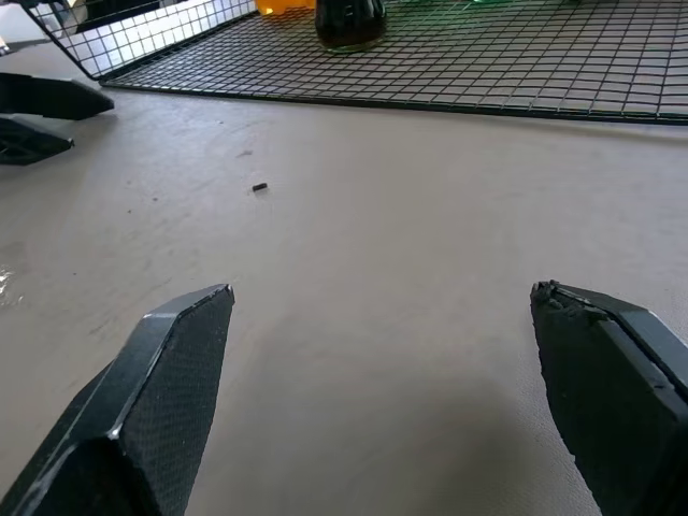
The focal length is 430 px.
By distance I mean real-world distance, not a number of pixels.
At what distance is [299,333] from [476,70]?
204 millimetres

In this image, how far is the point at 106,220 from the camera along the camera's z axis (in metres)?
0.20

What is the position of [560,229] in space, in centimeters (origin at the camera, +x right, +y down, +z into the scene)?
(7.5, -0.9, 14.2)

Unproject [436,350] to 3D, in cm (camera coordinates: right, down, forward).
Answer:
(2.7, 2.6, 11.6)

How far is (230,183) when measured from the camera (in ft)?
0.68

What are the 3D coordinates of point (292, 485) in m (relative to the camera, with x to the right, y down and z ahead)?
(-0.010, 0.052, 0.095)

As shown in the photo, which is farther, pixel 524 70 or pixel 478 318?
pixel 524 70

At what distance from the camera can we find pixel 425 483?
0.298 ft

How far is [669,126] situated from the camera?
0.577ft

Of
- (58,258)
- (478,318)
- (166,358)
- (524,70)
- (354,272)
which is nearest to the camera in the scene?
(166,358)

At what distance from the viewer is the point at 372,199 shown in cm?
17.6

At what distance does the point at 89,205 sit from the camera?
0.22 m

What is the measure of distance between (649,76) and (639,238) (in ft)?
0.42

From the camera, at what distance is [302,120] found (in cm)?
24.6

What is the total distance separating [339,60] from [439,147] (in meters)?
0.16

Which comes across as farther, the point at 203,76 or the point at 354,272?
the point at 203,76

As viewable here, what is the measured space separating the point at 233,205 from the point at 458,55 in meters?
0.19

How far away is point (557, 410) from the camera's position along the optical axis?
0.08 m

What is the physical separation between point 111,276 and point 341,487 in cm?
12.6

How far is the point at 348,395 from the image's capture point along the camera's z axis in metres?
0.11

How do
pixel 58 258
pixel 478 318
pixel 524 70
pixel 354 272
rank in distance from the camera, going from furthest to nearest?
pixel 524 70 → pixel 58 258 → pixel 354 272 → pixel 478 318

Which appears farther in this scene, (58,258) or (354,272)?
(58,258)

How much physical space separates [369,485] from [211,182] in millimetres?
165
